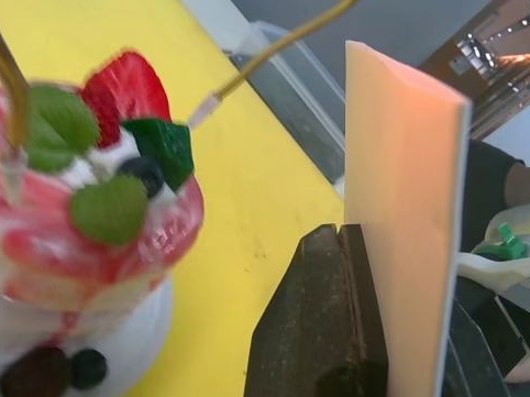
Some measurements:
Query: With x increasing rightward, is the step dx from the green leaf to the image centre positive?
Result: yes
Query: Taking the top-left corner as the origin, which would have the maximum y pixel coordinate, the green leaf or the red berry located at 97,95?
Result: the green leaf
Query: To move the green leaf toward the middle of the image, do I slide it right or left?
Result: right
